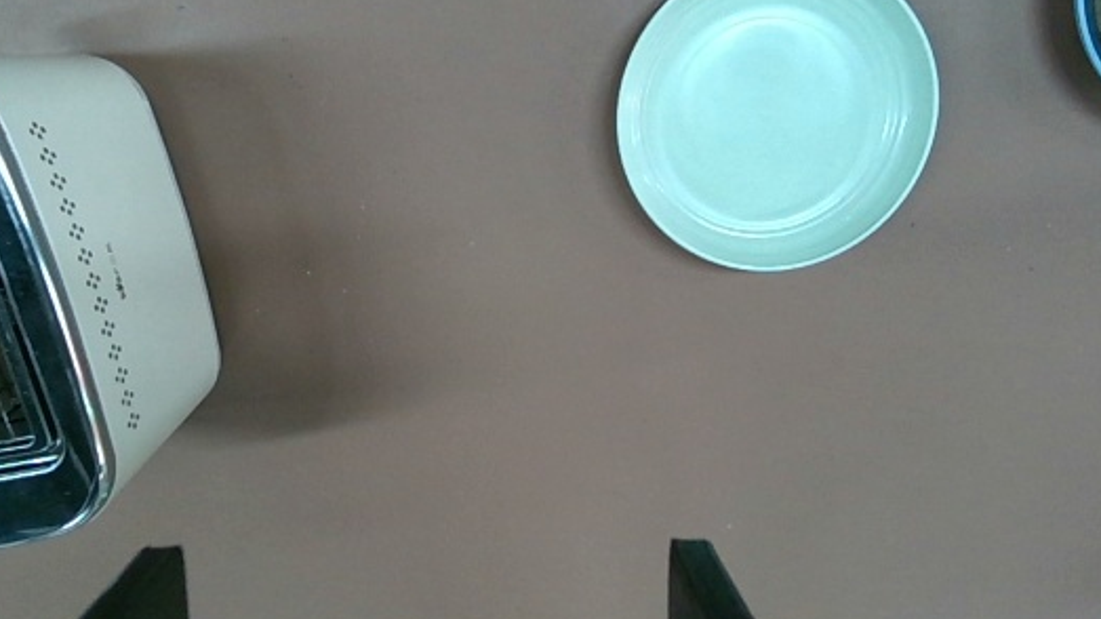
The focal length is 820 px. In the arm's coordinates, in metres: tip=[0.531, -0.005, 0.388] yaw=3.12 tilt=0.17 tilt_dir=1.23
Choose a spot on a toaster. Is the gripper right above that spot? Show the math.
Toaster: pixel (3, 190)
Spot straight below the gripper: (499, 200)
Gap right in the image ≈ -0.223 m
Gap up in the image ≈ 0.041 m
Image right, in the arm's axes = (cos(yaw), sin(yaw)) = (cos(3.12), sin(3.12)) = (-1.000, 0.022)
Image up, in the arm's axes = (-sin(yaw), cos(yaw)) = (-0.022, -1.000)
Move = gap right * image right + gap up * image up = -0.223 * (-1.000, 0.022) + 0.041 * (-0.022, -1.000) = (0.222, -0.046) m
New position = tip + move = (0.531, -0.005) + (0.222, -0.046) = (0.753, -0.051) m
Distance to move = sqrt(0.222^2 + (-0.046)^2) = 0.227 m
Lined up (within 0.02 m)? 0.227 >= 0.02, so no
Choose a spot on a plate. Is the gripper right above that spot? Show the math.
Plate: pixel (779, 97)
Spot straight below the gripper: (499, 200)
Gap right in the image ≈ 0.180 m
Gap up in the image ≈ 0.065 m
Image right, in the arm's axes = (cos(yaw), sin(yaw)) = (cos(3.12), sin(3.12)) = (-1.000, 0.022)
Image up, in the arm's axes = (-sin(yaw), cos(yaw)) = (-0.022, -1.000)
Move = gap right * image right + gap up * image up = 0.180 * (-1.000, 0.022) + 0.065 * (-0.022, -1.000) = (-0.181, -0.061) m
New position = tip + move = (0.531, -0.005) + (-0.181, -0.061) = (0.350, -0.066) m
Distance to move = sqrt((-0.181)^2 + (-0.061)^2) = 0.191 m
Lined up (within 0.02 m)? 0.191 >= 0.02, so no
